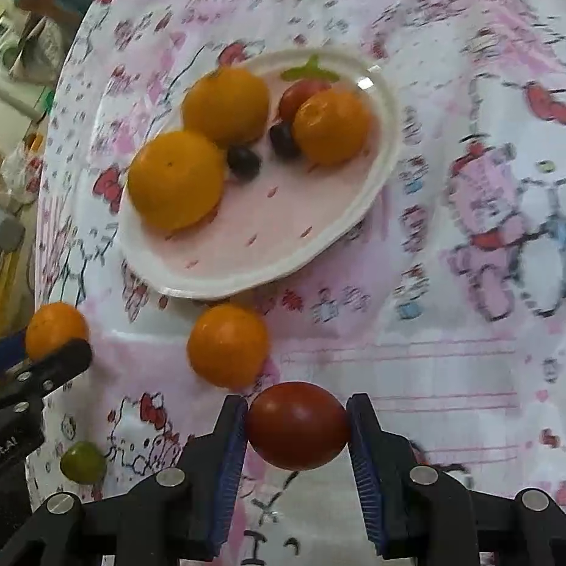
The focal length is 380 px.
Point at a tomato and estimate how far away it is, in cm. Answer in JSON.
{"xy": [295, 425], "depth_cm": 10.5}
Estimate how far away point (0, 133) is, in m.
1.685
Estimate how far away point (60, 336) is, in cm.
17.9
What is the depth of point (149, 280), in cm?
20.6
